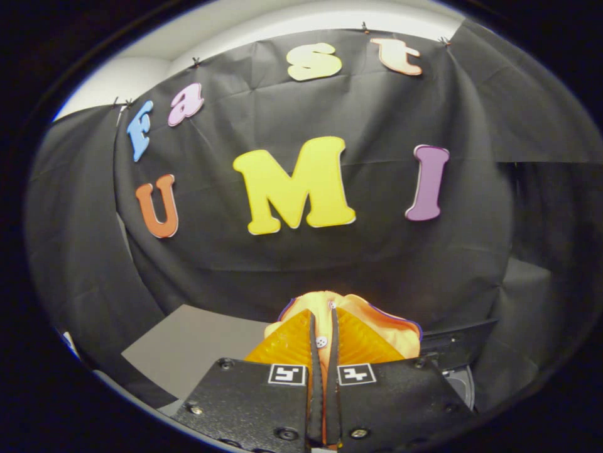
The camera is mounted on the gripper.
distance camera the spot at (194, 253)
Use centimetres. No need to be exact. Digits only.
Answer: 80
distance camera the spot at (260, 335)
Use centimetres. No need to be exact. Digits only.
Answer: 37
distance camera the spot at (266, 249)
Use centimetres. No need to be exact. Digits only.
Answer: 72
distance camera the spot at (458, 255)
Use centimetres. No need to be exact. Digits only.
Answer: 55
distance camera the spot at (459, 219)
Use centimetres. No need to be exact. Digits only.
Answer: 52
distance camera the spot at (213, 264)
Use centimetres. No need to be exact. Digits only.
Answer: 80
